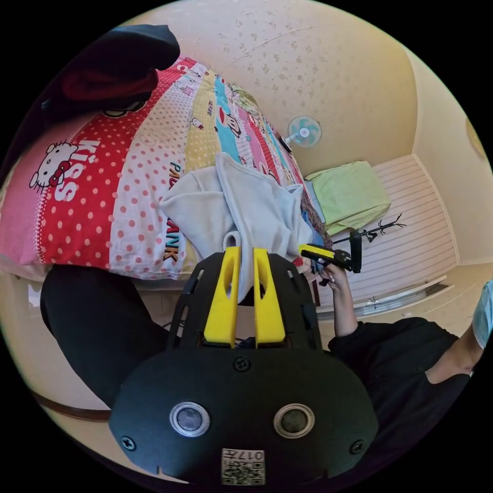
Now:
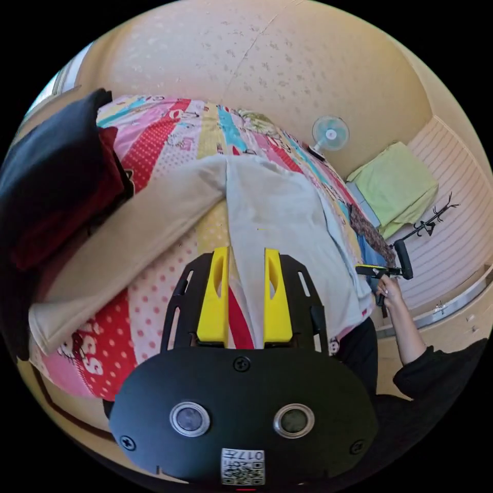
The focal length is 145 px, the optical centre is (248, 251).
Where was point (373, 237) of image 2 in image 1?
[314, 218]
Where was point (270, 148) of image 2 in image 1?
[248, 122]
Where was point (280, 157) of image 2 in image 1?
[254, 133]
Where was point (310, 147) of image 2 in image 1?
[282, 137]
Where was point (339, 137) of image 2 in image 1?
[310, 137]
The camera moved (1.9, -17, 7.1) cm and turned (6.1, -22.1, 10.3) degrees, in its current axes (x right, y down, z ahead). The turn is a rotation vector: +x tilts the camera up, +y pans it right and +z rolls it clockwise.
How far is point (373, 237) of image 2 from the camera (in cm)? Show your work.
Same point in image 1: (314, 218)
Lens distortion: too large to triangulate
Depth ≈ 67.5 cm
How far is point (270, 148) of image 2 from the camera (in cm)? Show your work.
Same point in image 1: (248, 122)
Lens distortion: too large to triangulate
Depth ≈ 68.7 cm
